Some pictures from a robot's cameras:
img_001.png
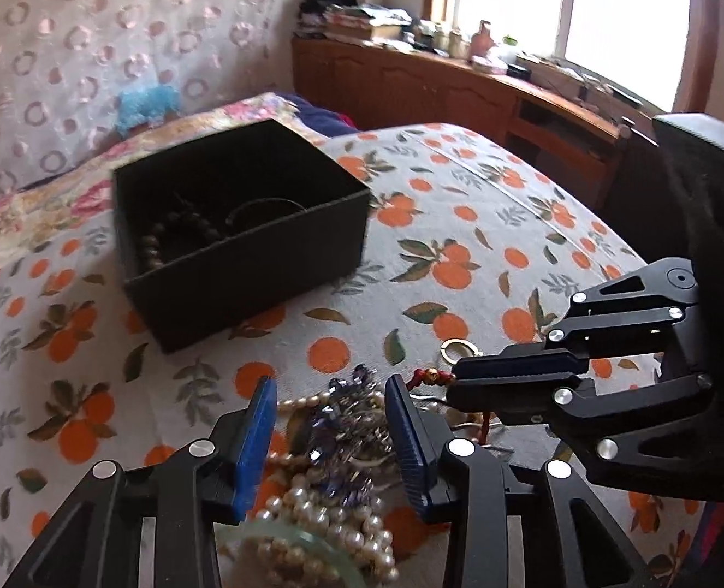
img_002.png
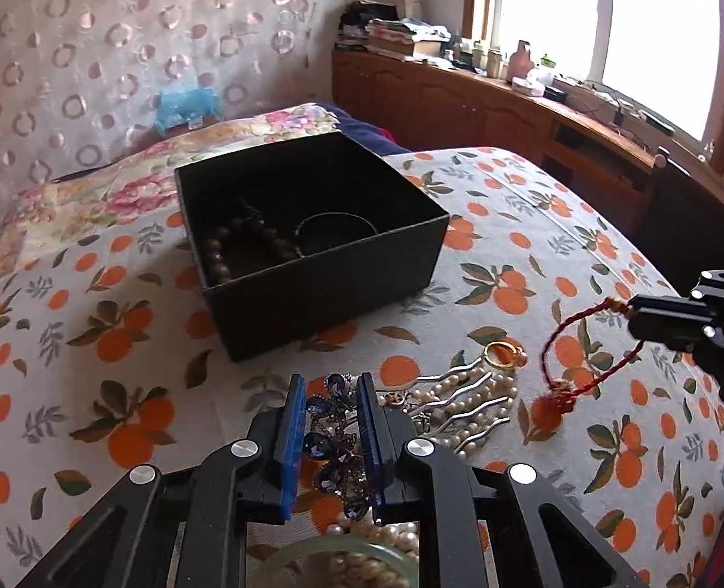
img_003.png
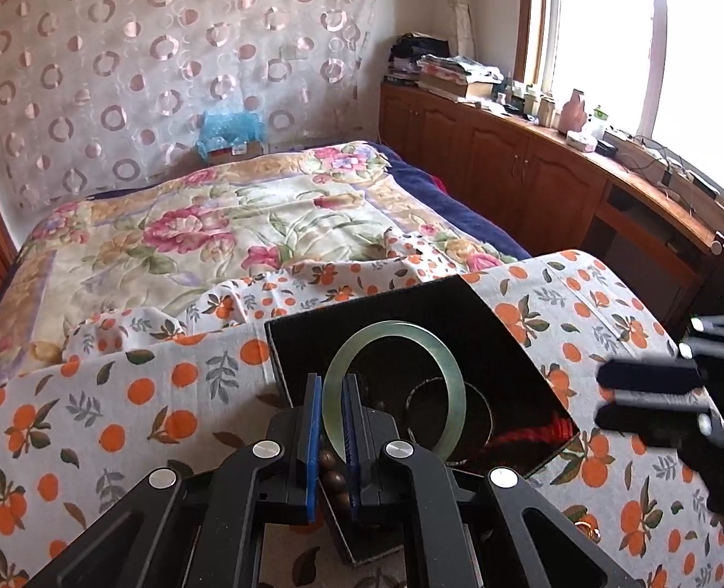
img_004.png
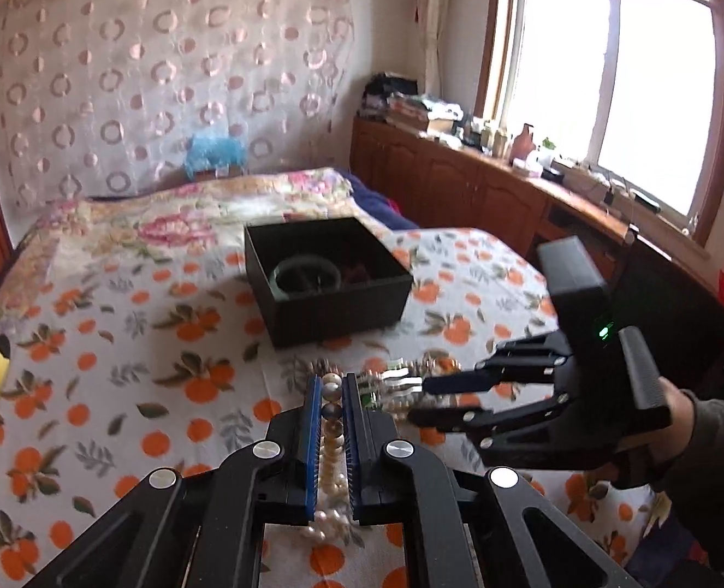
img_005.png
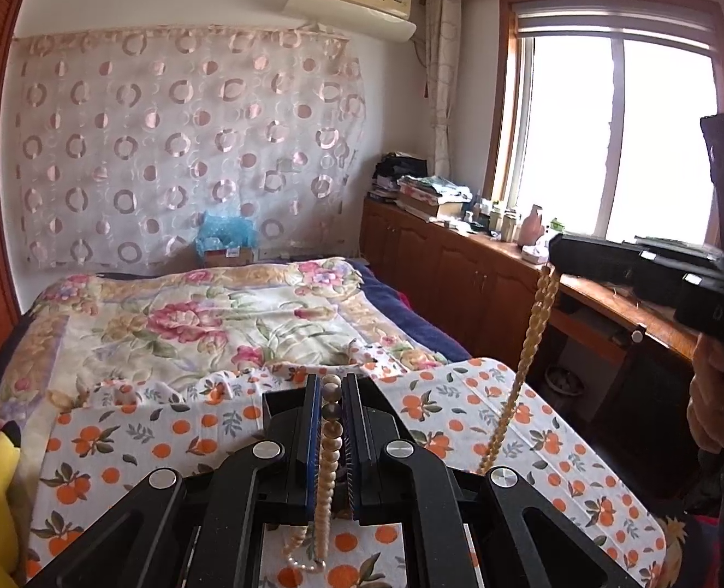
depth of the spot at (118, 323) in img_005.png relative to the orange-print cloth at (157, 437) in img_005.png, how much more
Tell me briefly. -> 24.5 inches more distance.
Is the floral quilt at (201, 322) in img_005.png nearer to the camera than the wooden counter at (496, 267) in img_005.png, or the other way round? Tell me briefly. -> It looks like the floral quilt is nearer.
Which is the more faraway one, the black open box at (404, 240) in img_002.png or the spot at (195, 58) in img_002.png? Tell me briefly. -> The spot at (195, 58) in img_002.png is deeper.
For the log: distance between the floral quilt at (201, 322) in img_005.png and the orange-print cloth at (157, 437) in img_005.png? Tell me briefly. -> It's about 31.3 inches.
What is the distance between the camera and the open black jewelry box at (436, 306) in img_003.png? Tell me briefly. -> 8.3 inches from the camera.
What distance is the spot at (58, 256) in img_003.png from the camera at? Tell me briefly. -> Around 26.6 inches.
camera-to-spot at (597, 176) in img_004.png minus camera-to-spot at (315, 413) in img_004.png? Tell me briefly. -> About 46.6 inches further away.
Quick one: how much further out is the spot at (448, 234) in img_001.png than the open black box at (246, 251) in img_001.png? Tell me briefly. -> Around 4.0 inches, I think.
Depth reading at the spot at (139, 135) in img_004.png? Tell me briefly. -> Somewhere near 58.0 inches.
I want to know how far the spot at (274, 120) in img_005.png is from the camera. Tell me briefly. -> Estimated at 71.1 inches.
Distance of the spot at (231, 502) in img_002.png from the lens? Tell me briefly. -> Around 2.3 inches.
